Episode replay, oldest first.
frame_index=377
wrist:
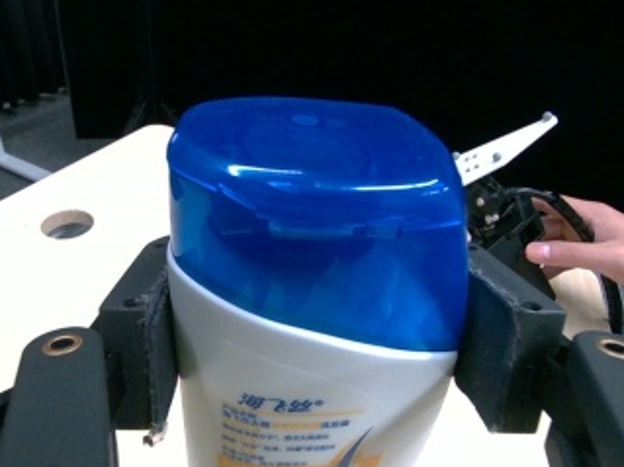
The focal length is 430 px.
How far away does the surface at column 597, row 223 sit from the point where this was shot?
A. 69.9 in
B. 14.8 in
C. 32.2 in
B

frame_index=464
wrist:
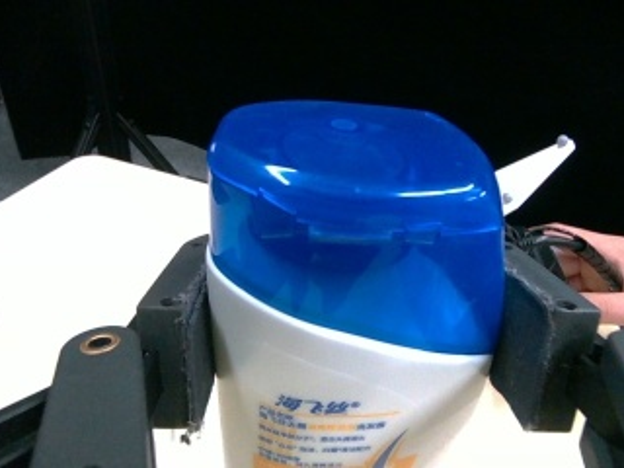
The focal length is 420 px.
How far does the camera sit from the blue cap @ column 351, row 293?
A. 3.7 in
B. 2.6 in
B

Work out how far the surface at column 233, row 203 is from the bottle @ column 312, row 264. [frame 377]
0.6 in

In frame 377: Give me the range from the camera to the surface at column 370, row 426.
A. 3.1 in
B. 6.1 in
A

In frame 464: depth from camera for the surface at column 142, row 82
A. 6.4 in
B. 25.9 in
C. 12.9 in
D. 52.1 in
D

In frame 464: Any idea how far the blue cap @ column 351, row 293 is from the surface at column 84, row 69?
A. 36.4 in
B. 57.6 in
B

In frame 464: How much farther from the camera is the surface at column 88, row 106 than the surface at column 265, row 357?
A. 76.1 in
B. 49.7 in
B

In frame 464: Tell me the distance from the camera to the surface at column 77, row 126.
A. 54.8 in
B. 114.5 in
A

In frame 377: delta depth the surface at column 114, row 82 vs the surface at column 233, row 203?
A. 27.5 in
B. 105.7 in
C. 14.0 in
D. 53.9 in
D

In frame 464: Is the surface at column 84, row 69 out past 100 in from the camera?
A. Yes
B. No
B

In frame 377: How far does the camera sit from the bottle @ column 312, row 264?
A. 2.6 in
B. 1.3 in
A

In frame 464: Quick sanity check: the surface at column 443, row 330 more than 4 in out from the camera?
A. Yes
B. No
B

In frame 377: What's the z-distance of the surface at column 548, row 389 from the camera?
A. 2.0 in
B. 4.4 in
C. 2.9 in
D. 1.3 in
C

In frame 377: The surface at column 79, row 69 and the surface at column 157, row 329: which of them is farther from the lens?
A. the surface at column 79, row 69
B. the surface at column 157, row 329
A

